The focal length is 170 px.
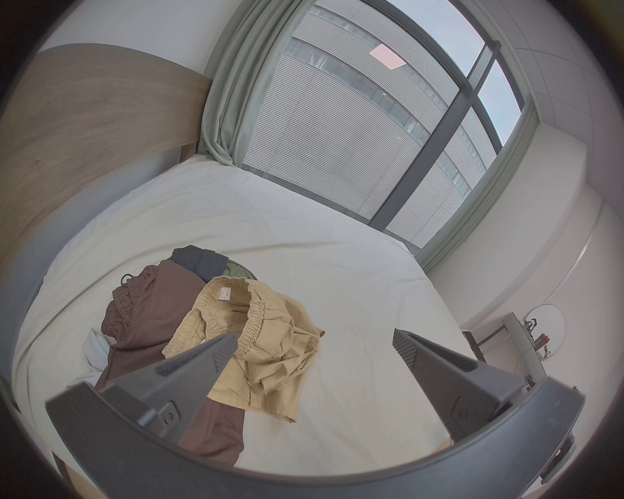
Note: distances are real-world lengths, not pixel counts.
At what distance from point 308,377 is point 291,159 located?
49.69 inches

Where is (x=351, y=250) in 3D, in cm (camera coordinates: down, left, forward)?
(0.4, -21.3, 89.9)

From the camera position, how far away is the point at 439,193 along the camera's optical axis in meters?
1.367

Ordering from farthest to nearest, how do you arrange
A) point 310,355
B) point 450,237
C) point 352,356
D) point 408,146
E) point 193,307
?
1. point 450,237
2. point 408,146
3. point 352,356
4. point 310,355
5. point 193,307

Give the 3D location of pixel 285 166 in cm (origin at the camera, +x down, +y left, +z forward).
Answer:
(-62.1, 19.3, 117.0)

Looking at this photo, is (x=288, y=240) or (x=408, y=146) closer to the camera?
(x=288, y=240)

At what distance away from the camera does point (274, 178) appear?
1208mm

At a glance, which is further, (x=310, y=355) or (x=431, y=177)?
(x=431, y=177)

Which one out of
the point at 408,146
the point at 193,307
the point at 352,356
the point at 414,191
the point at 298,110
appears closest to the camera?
the point at 193,307

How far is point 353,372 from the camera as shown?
38.0cm

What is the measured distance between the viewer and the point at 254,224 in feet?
2.112

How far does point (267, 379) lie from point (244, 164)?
1283mm

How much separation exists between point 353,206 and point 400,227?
1.792 feet

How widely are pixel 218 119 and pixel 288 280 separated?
0.970 m

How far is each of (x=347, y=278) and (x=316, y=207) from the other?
2.076ft

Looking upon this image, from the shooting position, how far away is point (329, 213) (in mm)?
1189

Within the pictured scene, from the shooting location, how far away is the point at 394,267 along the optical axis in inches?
40.39

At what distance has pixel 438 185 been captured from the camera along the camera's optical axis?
1309mm

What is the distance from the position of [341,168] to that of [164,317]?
1.361 metres

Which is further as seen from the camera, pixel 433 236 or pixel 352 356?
pixel 433 236

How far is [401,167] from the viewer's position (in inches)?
50.59

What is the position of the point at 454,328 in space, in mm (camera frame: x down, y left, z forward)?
(528, -956, 849)

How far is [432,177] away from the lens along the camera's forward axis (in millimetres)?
1259
